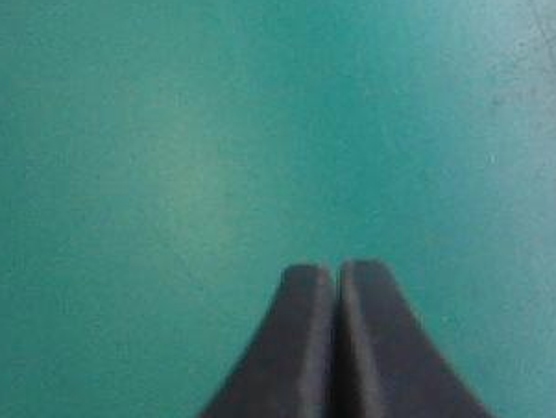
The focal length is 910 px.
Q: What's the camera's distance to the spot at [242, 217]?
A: The camera is 44.0 cm from the spot at [242, 217].
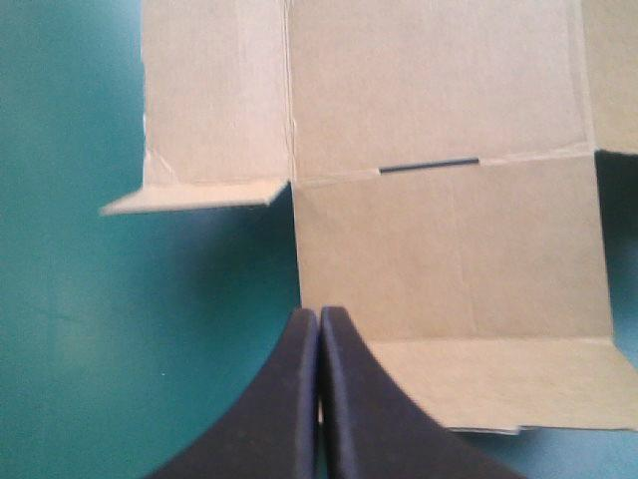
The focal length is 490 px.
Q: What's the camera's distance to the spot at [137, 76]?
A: The camera is 46.6 cm from the spot at [137, 76].
